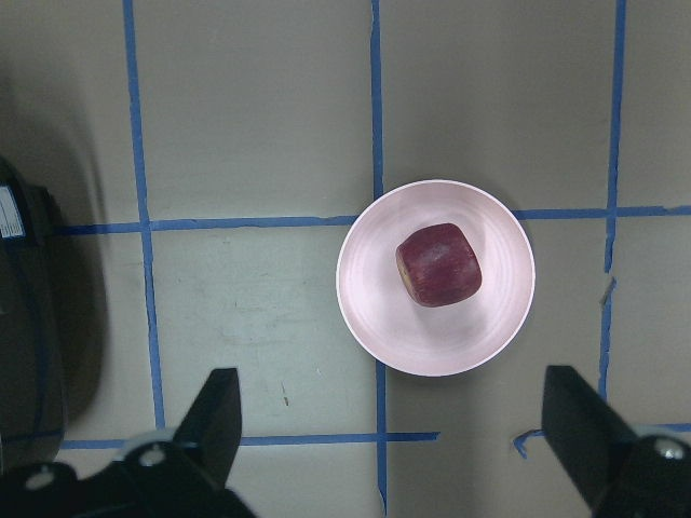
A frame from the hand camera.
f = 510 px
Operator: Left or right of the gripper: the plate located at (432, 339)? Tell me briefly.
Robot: Looks like right.
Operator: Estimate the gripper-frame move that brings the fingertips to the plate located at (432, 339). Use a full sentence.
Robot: It's 6.2 cm to the right, 12.1 cm down and 35.1 cm forward in the gripper's frame.
